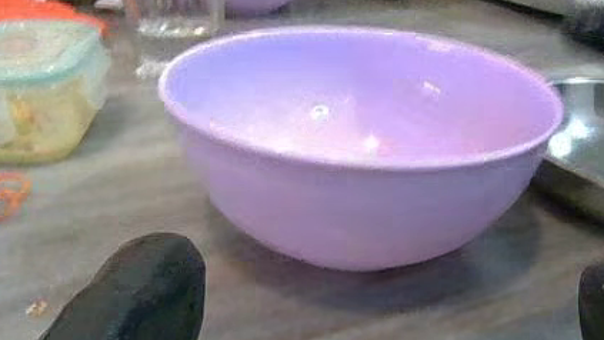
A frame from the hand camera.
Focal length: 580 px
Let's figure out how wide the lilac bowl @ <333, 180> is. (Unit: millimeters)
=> 110 mm
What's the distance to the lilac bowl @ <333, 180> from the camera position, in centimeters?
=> 15.6 cm
